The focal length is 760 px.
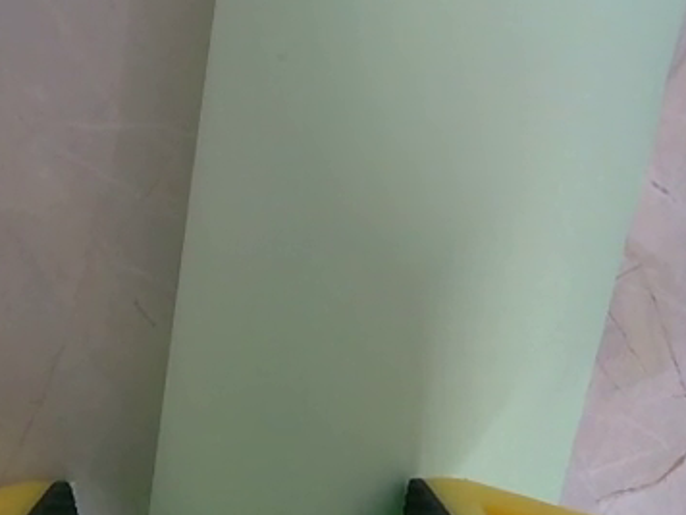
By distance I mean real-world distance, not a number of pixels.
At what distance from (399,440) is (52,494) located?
0.05m

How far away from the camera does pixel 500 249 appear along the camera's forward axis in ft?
0.38

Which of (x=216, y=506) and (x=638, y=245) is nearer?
(x=216, y=506)

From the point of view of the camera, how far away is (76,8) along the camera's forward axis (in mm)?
75

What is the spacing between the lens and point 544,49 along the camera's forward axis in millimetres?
111

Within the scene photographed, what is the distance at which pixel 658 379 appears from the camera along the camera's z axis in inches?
6.03

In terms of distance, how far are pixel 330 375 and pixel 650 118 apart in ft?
0.23

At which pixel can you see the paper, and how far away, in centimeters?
[434, 151], 10.4 centimeters

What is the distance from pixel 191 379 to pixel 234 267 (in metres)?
0.01

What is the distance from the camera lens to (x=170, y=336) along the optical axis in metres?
0.09

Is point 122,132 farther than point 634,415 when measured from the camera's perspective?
No

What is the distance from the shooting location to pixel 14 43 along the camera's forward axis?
72mm

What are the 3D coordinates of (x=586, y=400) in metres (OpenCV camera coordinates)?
(0.043, 0.025, 0.142)

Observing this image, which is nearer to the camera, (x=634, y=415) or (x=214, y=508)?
(x=214, y=508)

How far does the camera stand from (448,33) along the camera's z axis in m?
0.10

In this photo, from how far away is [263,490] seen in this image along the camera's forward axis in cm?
10.2

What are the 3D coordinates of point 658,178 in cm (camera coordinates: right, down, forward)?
(5.3, -1.4, 13.7)
